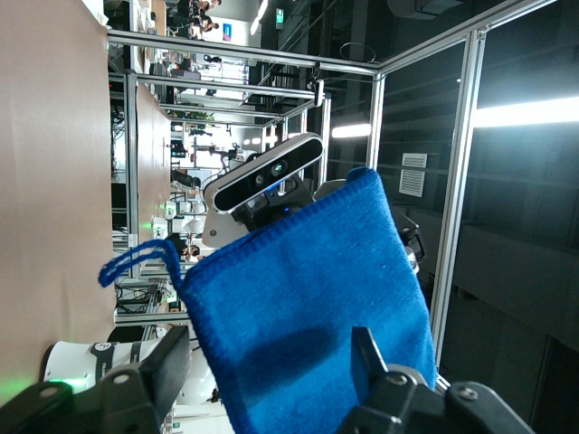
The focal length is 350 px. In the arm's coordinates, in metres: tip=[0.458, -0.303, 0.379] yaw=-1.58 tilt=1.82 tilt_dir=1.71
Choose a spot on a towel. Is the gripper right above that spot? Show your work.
Towel: pixel (276, 300)
Going straight down, the gripper lands at: (270, 353)
Offset right in the picture ≈ 0.019 m
Offset up in the picture ≈ -0.028 m, after correcting for the viewing angle (in raw pixels, the point is above the landing spot)
Picture right, in the arm's axes = (cos(yaw), sin(yaw)) = (cos(-1.58), sin(-1.58)) = (-0.009, -1.000)
Picture up, in the arm's axes = (-sin(yaw), cos(yaw)) = (1.000, -0.009)
Move = offset right × picture right + offset up × picture up = 0.019 × (-0.009, -1.000) + (-0.028) × (1.000, -0.009) = (-0.028, -0.019) m
Target = tip + move = (0.458, -0.303) + (-0.028, -0.019) = (0.430, -0.322) m
Distance to move = √((-0.028)² + (-0.019)²) = 0.034 m
Lined up (within 0.02 m)? 0.034 ≥ 0.02, so no
